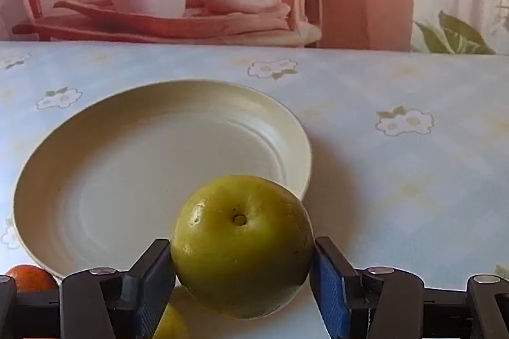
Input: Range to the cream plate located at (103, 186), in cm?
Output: Around 32.5 cm.
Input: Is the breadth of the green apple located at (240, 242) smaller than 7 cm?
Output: yes
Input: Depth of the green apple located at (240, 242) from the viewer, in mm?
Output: Maybe 122 mm.
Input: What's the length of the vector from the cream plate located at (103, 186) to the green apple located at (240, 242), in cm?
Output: Around 22.5 cm.
